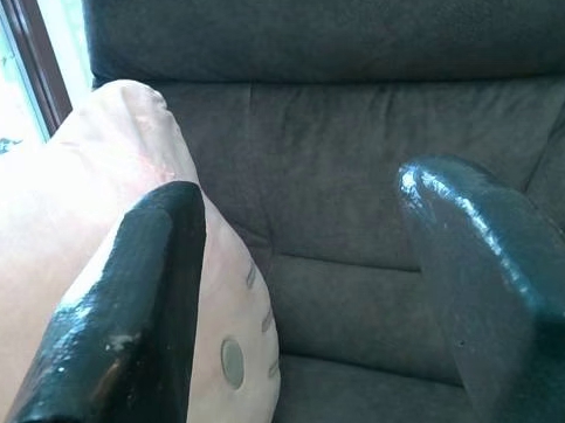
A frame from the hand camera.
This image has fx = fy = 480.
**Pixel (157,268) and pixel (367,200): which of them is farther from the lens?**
Of pixel (157,268) and pixel (367,200), the one sitting further away is pixel (367,200).

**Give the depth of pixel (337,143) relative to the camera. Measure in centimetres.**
Pixel (337,143) has a depth from the camera of 48.9 centimeters.

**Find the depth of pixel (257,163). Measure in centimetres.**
The camera sees pixel (257,163) at a depth of 51.7 centimeters.

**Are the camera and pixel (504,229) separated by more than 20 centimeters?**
no

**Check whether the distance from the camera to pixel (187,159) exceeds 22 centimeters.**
yes

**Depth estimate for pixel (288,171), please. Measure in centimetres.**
Pixel (288,171) lies at roughly 50.6 centimeters from the camera.

